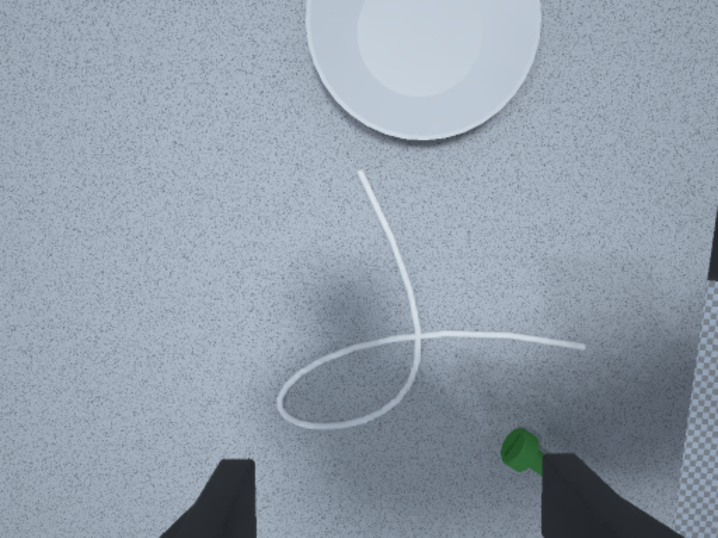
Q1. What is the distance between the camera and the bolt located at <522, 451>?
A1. About 32.3 centimetres from the camera.

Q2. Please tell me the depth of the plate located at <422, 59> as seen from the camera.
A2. I'd say 32.7 centimetres.

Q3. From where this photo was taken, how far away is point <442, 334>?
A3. It's roughly 34.1 centimetres from the lens.

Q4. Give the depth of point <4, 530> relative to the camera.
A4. It's 35.7 centimetres away.

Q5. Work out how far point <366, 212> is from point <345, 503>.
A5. I get 23.4 centimetres.

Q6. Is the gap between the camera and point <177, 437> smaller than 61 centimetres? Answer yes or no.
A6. yes

